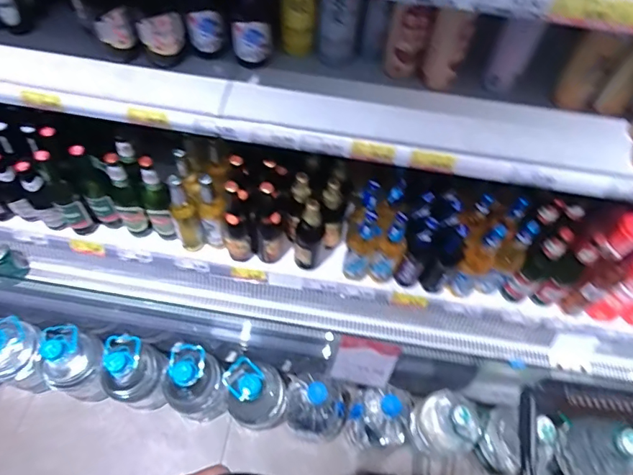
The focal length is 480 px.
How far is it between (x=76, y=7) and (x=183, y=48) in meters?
0.250

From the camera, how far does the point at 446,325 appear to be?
4.227 ft

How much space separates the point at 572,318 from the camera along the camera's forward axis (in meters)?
1.234

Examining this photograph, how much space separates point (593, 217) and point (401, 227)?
0.475 metres

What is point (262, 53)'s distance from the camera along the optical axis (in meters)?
1.003

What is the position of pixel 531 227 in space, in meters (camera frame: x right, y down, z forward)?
(0.467, -0.021, 1.033)

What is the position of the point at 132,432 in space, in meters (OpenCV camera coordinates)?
(-0.561, 0.594, 1.451)

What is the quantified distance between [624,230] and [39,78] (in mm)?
1437

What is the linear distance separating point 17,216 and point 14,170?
0.615 ft

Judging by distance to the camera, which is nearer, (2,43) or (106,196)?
(2,43)

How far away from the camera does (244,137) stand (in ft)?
3.278

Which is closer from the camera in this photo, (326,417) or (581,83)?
(581,83)

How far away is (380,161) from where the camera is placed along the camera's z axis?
3.193 feet

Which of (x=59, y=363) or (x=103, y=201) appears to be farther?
(x=59, y=363)

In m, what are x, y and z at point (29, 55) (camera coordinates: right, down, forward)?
(-0.648, -0.409, 1.072)

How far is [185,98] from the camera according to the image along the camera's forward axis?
106.8 cm

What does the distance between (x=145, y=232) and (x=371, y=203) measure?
2.052 ft

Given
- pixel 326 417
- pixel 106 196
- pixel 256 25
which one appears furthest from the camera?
pixel 326 417

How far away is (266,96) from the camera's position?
1059mm

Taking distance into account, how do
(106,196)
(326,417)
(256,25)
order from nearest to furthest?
(256,25) < (106,196) < (326,417)

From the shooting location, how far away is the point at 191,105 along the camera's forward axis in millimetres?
1082

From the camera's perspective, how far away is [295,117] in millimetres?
1083

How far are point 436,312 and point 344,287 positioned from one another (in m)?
0.260
